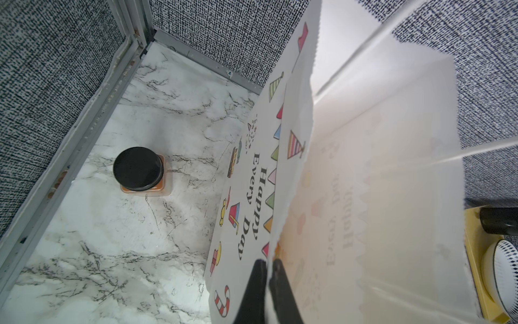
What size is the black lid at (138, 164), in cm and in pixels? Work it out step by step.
Real size: about 4.3 cm
Edges: (138, 147), (138, 190)
Apparent size = 190 - 147 = 43 px
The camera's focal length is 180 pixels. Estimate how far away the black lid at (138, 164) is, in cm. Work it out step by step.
Depth = focal length * real size / apparent size = 180 * 4.3 / 43 = 18.0 cm
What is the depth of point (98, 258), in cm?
24.0
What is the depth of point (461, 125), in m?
0.374
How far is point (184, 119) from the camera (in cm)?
31.6
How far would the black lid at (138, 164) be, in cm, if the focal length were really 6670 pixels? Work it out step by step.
Depth = focal length * real size / apparent size = 6670 * 4.3 / 43 = 667.0 cm
